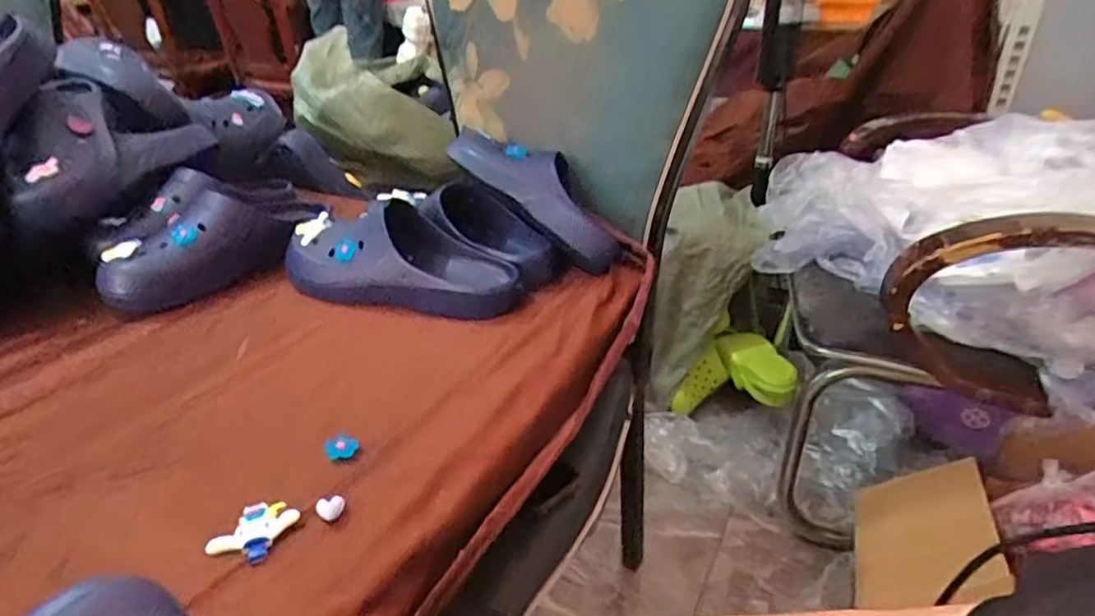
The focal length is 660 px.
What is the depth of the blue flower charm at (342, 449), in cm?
51.9
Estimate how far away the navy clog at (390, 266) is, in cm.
74.0
